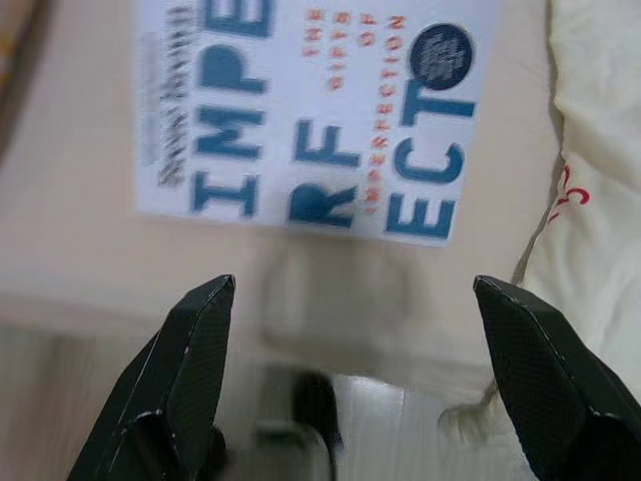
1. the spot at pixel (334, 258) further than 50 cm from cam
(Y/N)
N
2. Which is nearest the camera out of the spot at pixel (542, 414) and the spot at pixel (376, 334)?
The spot at pixel (542, 414)
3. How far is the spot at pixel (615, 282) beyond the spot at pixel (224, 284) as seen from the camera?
14.4 cm
